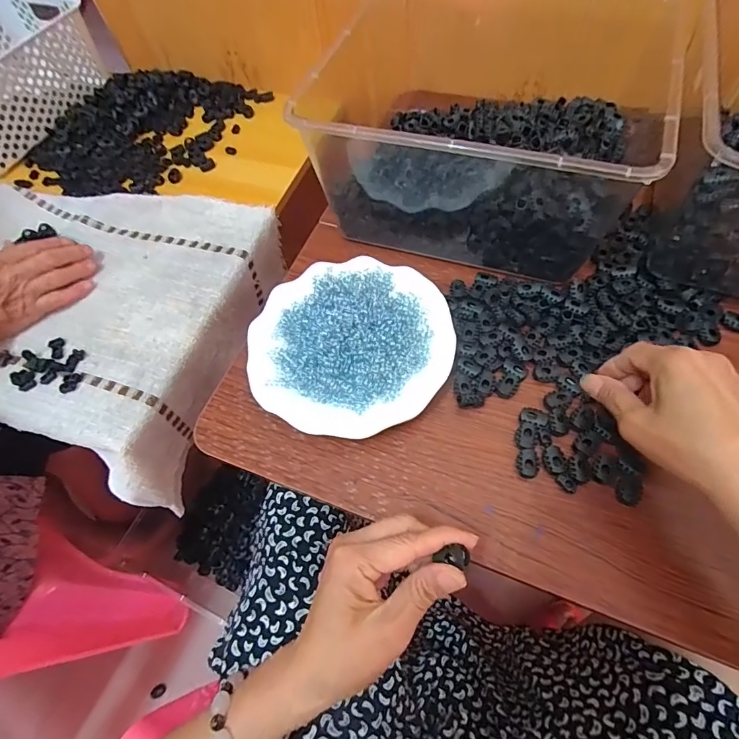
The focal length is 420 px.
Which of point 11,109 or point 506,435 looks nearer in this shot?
point 506,435

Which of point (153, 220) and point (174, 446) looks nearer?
point (174, 446)

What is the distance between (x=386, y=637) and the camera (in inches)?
9.55

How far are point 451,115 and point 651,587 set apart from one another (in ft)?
1.678

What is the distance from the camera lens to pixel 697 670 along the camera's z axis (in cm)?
35.8

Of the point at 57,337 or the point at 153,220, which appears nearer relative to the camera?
the point at 57,337

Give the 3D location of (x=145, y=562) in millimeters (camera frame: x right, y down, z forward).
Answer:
(-404, 349, 762)

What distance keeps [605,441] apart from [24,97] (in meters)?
0.868

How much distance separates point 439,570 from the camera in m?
0.255

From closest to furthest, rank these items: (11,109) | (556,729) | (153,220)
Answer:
(556,729) → (153,220) → (11,109)

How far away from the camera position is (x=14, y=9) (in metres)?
0.652

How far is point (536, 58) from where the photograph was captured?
1.713 feet

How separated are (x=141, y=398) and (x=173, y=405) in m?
0.034

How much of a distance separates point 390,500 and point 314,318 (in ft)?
0.560

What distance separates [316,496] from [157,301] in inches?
12.04

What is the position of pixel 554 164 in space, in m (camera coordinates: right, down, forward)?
(0.131, -0.145, 0.299)

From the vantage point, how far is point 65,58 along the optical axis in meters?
0.641

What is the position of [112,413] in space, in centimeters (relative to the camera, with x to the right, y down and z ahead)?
(-25.8, 4.4, 42.5)

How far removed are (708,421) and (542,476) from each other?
0.390 feet

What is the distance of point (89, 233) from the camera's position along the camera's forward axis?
53.8 centimetres

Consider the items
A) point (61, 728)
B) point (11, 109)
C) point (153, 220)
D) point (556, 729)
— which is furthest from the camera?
point (61, 728)

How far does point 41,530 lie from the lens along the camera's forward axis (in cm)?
52.7

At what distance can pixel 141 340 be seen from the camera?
1.519ft
